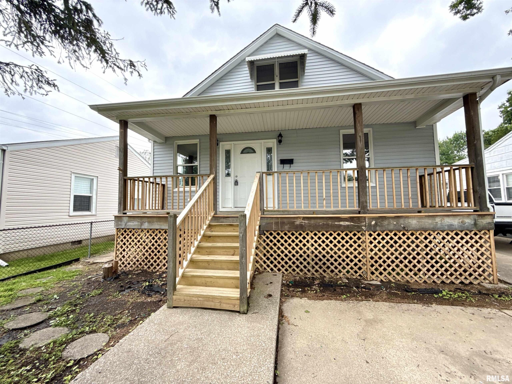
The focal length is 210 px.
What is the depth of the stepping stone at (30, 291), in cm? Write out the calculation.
Opposite edges: (18, 292), (43, 289)
Real span ≈ 44.8 cm
Apparent span = √((43 − 18)² + (292 − 289)²) = 25 px
Depth = focal length × real span / apparent span = 210 × 44.8 / 25 = 376.3 cm
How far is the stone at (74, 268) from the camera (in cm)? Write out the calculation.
Opposite edges: (65, 269), (82, 266)
Real span ≈ 41.7 cm
Apparent span = √((82 − 65)² + (269 − 266)²) = 17 px
Depth = focal length × real span / apparent span = 210 × 41.7 / 17 = 515.1 cm
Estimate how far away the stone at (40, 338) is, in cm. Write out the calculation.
Opposite edges: (20, 347), (66, 327)
Real span ≈ 58.3 cm
Apparent span = √((66 − 20)² + (347 − 327)²) = 50 px
Depth = focal length × real span / apparent span = 210 × 58.3 / 50 = 244.9 cm
